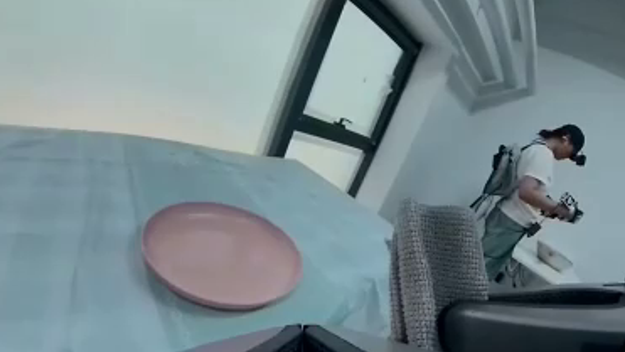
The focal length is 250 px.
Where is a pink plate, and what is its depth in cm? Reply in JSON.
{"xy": [219, 255], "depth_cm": 39.3}
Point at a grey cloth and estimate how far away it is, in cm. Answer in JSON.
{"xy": [435, 255], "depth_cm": 10.8}
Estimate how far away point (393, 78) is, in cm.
172.1
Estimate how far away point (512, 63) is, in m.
1.551
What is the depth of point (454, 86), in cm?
178.2
